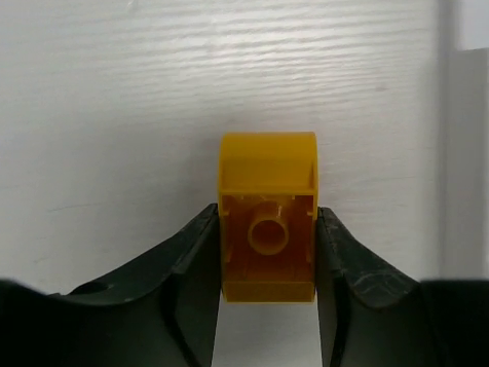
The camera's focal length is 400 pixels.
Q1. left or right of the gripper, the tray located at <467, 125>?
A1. right

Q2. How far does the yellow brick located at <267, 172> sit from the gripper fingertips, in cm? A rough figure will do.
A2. 3 centimetres

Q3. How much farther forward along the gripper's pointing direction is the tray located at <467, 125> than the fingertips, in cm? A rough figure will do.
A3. 5 centimetres

